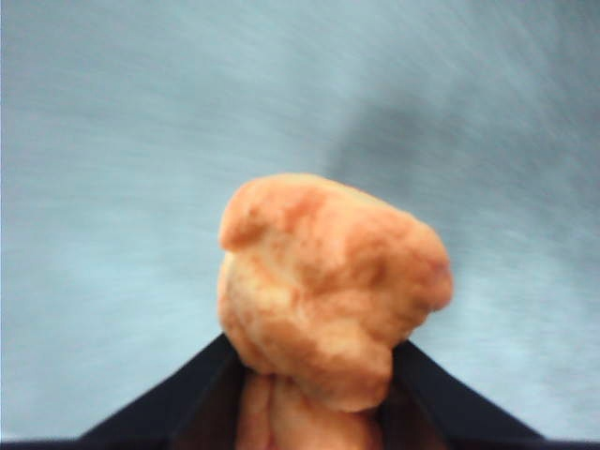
Q: For this image, determine the depth of the golden-orange bread at [328, 292]. Give it in centimeters. Tell me briefly.
A: It's roughly 7.9 centimeters from the lens.
Q: Please report the distance between the lens and the surface at [280, 381]. Give it in centimeters. Tell me briefly.
A: 8.6 centimeters or so.
Q: From where this photo was taken, how far away is the surface at [458, 97]? Give it in centimeters. Tell me briefly.
A: It's about 15.3 centimeters away.
Q: i need the depth for the surface at [371, 351]
Give it in centimeters. Tell me briefly.
A: Maybe 8.0 centimeters.
Q: What's the as-the-crow-flies distance from the golden-orange bread at [328, 292] to the surface at [470, 282]? Give it in centimeters. Tell me briefly.
A: Approximately 10.3 centimeters.
Q: Could you estimate how far the surface at [352, 196] is from the camera? Give it in centimeters. Tell me briefly.
A: Its depth is about 8.9 centimeters.
Q: How far does the surface at [470, 282] lie from the point of view of this shot? Give it in centimeters. Tell me briefly.
A: Close to 16.3 centimeters.
Q: Compute the norm of the vector from the surface at [458, 97] to the surface at [196, 64]. Give it in centimeters. Tell me briefly.
A: 10.3 centimeters
